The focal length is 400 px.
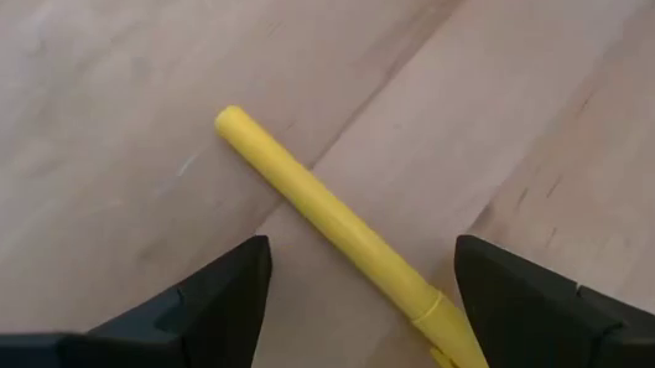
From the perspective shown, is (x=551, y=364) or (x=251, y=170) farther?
(x=251, y=170)

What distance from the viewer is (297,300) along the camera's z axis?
0.355 ft

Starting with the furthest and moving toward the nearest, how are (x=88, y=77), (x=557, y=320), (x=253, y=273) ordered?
(x=88, y=77) → (x=253, y=273) → (x=557, y=320)

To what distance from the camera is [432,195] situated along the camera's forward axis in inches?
4.59

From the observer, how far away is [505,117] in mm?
123

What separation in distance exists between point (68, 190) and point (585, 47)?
0.530 ft

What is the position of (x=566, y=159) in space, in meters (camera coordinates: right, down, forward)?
(0.074, -0.008, 0.123)

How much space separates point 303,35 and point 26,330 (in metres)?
0.109

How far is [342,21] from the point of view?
0.122m

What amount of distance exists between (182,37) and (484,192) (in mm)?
99

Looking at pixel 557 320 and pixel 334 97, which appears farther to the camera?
pixel 334 97

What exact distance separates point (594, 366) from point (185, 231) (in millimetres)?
93

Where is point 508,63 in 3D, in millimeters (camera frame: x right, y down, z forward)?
(57, -38, 126)

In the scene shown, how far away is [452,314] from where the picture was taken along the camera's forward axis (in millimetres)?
104

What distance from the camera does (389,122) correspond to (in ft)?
0.389

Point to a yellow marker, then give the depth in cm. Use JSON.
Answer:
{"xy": [332, 226], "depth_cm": 10.5}

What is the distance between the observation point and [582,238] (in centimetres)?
11.9

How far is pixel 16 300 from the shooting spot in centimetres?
10.1
